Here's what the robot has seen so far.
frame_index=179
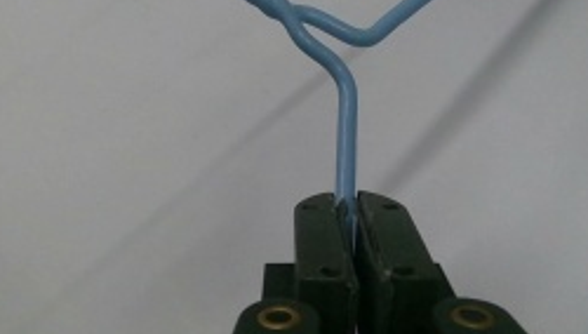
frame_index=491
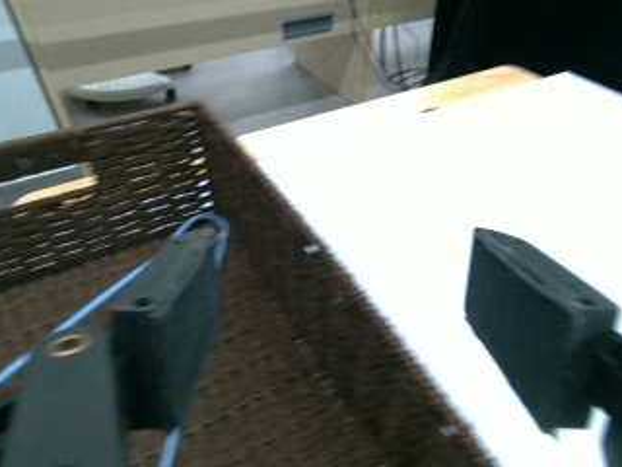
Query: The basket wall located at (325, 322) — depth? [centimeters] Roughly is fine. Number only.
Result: 24
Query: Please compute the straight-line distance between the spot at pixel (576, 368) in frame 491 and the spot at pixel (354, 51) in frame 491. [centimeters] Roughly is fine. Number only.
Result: 185
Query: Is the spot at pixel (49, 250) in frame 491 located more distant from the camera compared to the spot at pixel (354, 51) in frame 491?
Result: nope
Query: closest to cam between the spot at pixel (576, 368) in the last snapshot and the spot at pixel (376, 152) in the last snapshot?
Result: spot at pixel (576, 368) in the last snapshot
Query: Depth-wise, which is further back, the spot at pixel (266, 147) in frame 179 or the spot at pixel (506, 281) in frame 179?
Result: spot at pixel (266, 147) in frame 179
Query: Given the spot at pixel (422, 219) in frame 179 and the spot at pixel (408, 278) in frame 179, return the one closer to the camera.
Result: spot at pixel (408, 278) in frame 179
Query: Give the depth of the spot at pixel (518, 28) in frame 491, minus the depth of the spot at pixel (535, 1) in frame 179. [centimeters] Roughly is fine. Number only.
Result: 108
